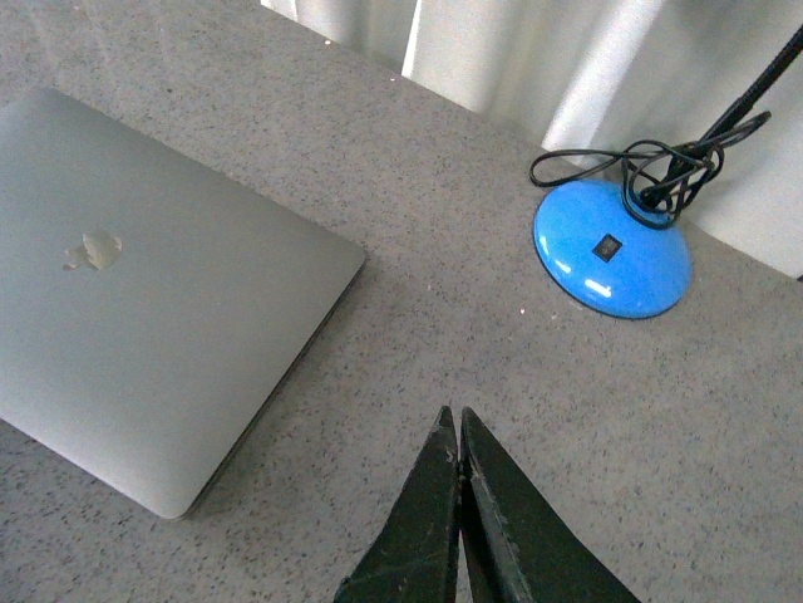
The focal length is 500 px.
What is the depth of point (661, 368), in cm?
37.1
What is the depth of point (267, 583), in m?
0.26
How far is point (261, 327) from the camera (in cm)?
32.4
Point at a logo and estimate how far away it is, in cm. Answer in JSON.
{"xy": [102, 250], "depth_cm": 33.4}
